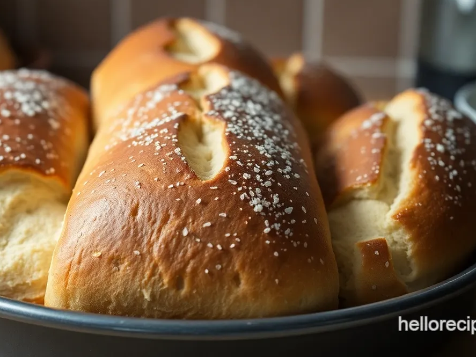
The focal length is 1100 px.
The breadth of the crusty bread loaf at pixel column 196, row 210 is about 106 millimetres.
